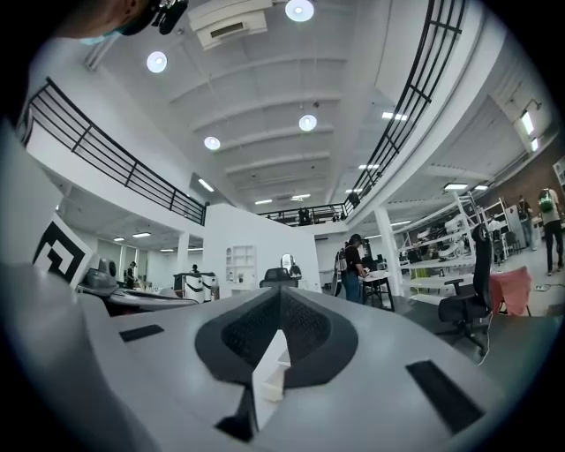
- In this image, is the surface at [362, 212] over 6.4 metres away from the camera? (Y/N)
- N.
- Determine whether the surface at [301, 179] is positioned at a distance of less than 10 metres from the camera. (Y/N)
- Y.
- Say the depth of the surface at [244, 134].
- 4.45 metres.
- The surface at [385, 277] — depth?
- 1.99 metres.
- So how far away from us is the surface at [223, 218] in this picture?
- 4.41 metres.
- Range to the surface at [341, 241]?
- 5.42 metres.
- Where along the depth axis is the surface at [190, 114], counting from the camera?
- 3.19 metres.
